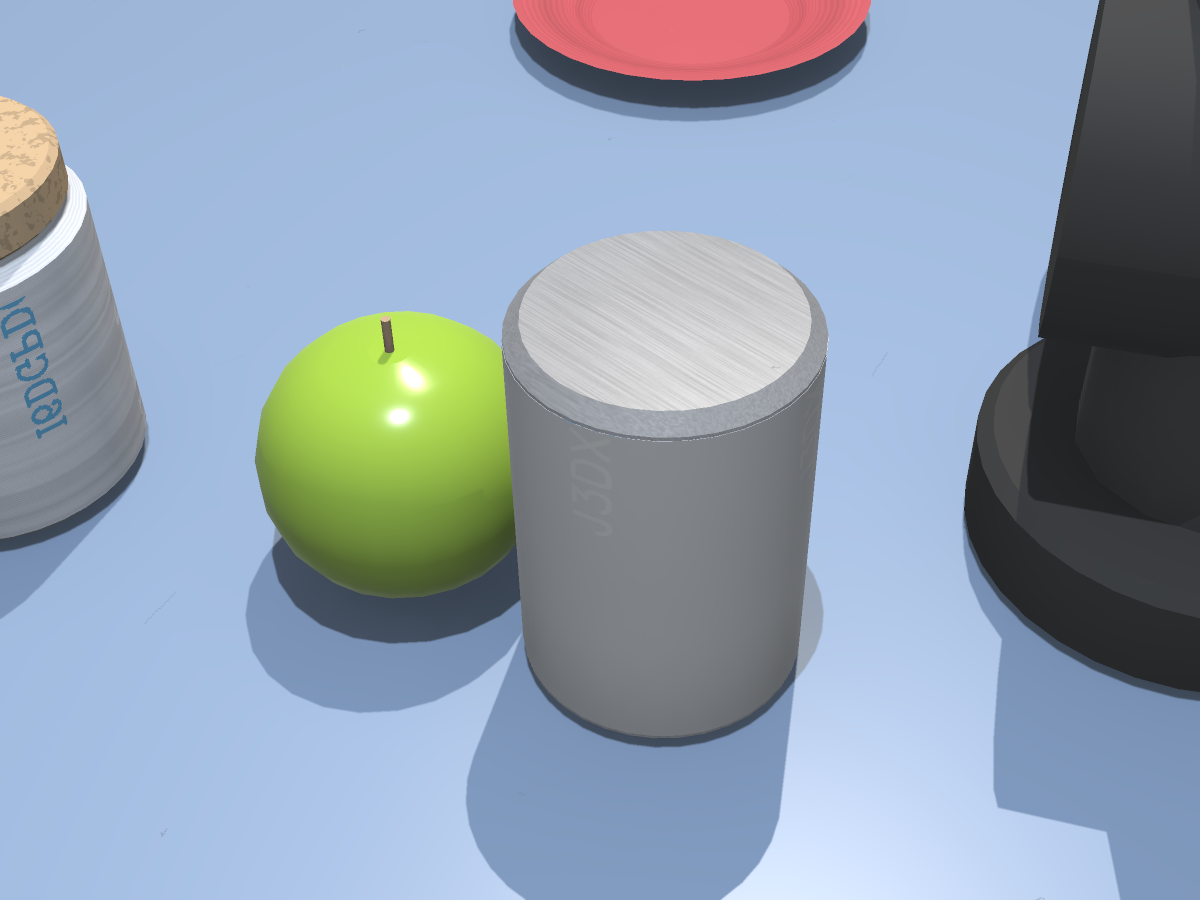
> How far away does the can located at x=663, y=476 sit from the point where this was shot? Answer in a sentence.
The image puts the can located at x=663, y=476 at a depth of 35.4 centimetres.
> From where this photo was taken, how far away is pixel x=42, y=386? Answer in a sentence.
Pixel x=42, y=386 sits 44.6 centimetres from the camera.
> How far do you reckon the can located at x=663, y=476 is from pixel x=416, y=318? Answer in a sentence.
The straight-line distance between the can located at x=663, y=476 and pixel x=416, y=318 is 11.2 centimetres.
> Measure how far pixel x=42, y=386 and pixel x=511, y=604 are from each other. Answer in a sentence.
In the real scene, pixel x=42, y=386 and pixel x=511, y=604 are separated by 14.0 centimetres, point to point.
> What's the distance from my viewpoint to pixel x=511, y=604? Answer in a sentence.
Measured from the camera, pixel x=511, y=604 is 45.5 centimetres away.
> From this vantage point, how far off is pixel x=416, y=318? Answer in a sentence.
Pixel x=416, y=318 lies at roughly 43.7 centimetres from the camera.
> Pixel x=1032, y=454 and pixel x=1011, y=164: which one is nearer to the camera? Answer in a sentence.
Between pixel x=1032, y=454 and pixel x=1011, y=164, the one closer to the camera is pixel x=1032, y=454.
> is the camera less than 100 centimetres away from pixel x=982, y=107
Yes
